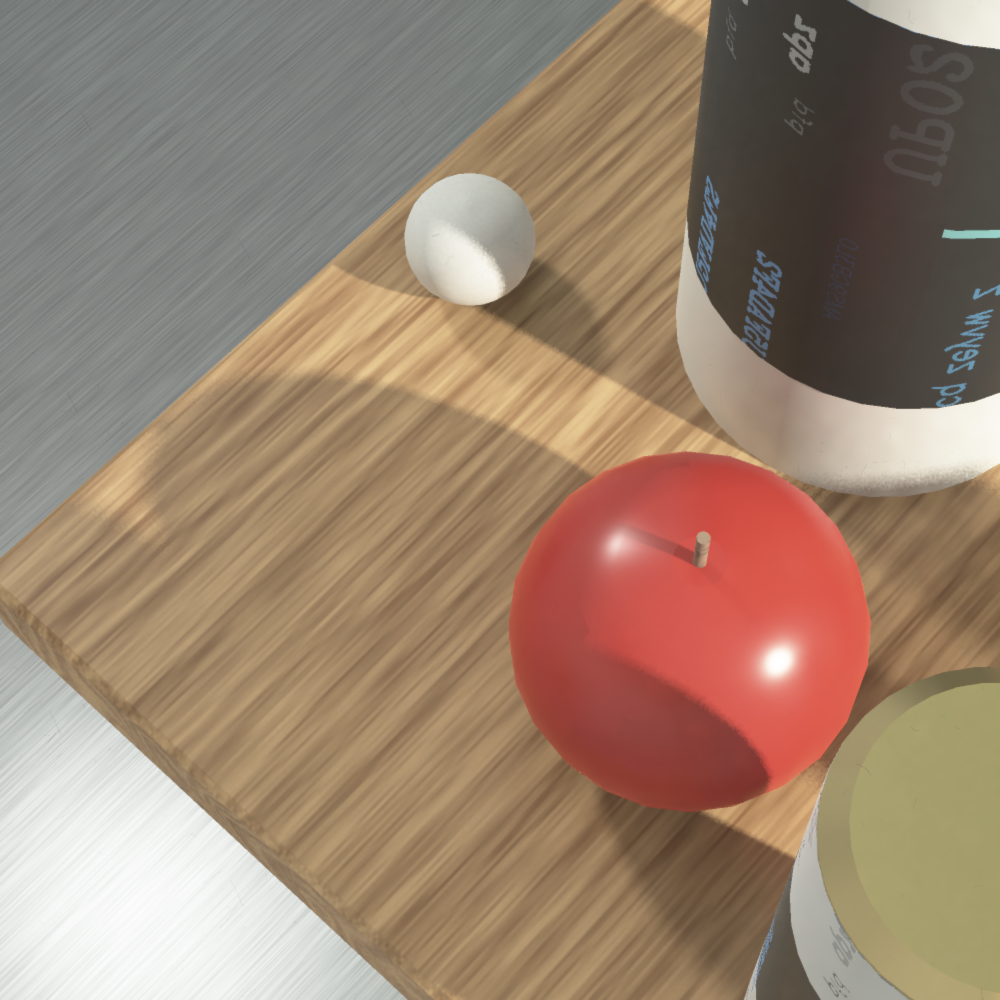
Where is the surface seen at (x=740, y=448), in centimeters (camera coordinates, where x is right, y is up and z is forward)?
(5.3, 1.1, 48.1)

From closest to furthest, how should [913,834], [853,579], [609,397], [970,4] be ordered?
1. [913,834]
2. [970,4]
3. [853,579]
4. [609,397]

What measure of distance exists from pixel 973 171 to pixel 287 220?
1.287 metres

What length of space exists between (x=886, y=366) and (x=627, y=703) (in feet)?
0.283

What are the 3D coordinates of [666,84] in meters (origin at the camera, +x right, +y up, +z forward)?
(0.040, 0.099, 0.524)

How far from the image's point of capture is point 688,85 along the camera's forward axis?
52.4cm

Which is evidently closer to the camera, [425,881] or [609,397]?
[425,881]

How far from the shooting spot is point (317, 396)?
19.21 inches

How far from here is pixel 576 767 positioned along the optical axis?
41.9 cm

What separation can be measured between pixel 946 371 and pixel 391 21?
52.46 inches

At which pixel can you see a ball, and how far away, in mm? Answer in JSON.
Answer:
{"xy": [470, 239], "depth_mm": 474}

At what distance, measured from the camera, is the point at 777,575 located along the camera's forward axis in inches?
15.71

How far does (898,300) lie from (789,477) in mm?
81

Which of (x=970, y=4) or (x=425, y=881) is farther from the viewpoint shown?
(x=425, y=881)

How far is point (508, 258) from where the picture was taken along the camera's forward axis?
47.8cm

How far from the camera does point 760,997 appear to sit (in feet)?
1.255

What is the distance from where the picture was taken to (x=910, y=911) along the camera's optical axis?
298 millimetres

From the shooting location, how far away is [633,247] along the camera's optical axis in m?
0.504
